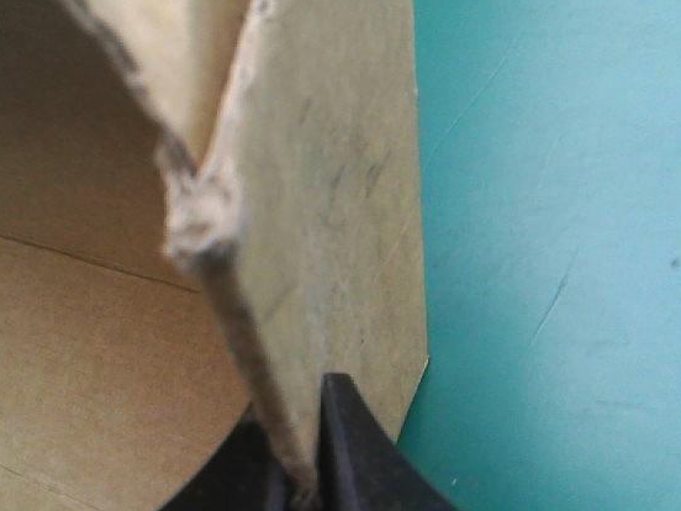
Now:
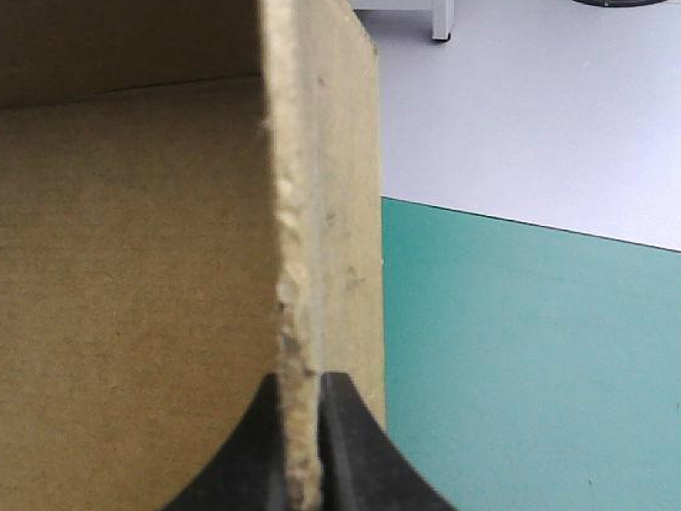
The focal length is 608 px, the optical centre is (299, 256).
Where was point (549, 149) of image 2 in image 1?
out of view
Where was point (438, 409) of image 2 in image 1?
out of view
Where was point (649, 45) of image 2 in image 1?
out of view
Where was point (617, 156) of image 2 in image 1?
out of view
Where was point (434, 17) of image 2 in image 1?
out of view
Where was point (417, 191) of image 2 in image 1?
out of view
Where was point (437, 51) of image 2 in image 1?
out of view
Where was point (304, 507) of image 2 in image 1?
moved
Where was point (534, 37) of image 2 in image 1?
out of view
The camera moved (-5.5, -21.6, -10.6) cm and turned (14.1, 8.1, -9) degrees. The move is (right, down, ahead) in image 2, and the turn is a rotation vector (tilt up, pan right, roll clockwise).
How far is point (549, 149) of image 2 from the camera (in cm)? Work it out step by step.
Match in image 1: out of view, so can't triangulate
Depth by eye ≈ 184.1 cm
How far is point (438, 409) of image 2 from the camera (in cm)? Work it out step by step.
Match in image 1: out of view, so can't triangulate
Depth by eye ≈ 47.8 cm
